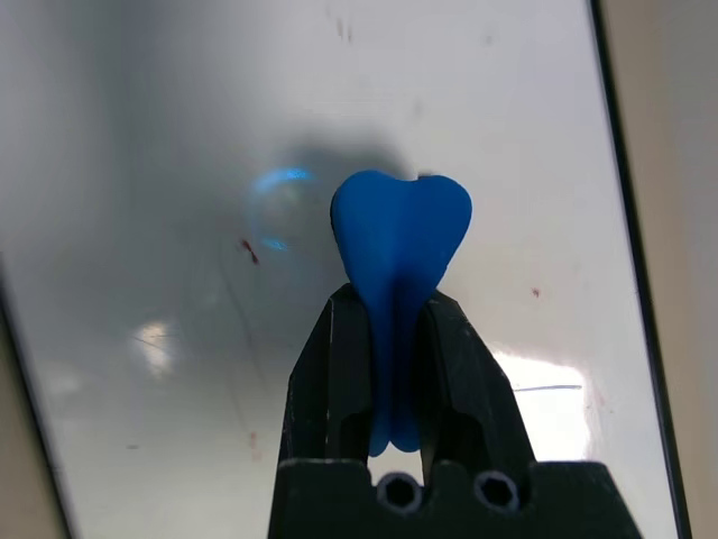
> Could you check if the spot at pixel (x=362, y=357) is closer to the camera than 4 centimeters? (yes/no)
no
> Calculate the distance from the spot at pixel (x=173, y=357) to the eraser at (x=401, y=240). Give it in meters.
0.075 meters or so.
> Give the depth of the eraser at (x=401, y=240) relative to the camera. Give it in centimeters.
Roughly 10.9 centimeters from the viewpoint.
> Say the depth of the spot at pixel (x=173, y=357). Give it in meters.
0.129 meters, roughly.
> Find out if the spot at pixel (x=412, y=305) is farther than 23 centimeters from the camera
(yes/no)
no
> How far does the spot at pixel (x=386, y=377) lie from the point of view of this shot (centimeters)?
Roughly 11.0 centimeters from the viewpoint.
